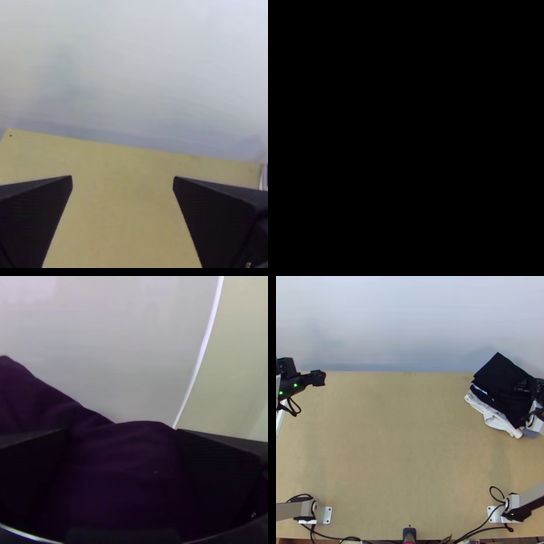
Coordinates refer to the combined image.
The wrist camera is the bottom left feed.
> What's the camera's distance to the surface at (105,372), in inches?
16.5in.
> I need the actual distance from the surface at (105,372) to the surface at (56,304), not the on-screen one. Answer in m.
0.207m.
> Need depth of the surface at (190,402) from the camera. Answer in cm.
61.4cm.
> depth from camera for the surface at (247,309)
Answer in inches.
19.4in.
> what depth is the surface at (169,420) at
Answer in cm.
62.0cm.
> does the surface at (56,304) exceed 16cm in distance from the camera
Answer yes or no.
Yes.
